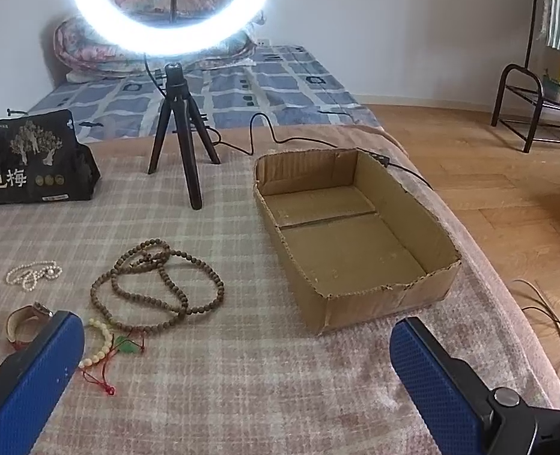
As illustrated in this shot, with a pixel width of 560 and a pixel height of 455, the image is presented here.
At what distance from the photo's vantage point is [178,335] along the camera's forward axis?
1.107 feet

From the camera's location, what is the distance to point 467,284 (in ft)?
1.315

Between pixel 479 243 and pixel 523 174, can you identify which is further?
pixel 523 174

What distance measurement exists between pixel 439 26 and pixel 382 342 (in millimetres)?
1893

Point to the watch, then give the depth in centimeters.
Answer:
(24, 324), 32.0 centimeters

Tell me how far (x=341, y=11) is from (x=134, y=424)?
182.2cm

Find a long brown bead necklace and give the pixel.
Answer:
(159, 288)

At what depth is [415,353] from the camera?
95 mm

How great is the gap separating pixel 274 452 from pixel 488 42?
2232 mm

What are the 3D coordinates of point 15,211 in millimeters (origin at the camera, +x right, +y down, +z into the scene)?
(-416, -20, 478)

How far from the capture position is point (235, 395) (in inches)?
11.50

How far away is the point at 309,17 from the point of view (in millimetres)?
1562

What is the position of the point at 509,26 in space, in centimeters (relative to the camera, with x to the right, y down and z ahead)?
(138.6, -111.9, 161.7)

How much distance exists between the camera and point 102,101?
0.935m

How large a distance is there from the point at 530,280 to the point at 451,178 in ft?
1.751

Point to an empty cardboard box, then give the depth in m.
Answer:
(357, 246), 0.443 m

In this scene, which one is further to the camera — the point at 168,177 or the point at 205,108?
the point at 205,108

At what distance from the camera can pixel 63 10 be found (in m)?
1.092

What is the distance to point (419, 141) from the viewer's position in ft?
4.965
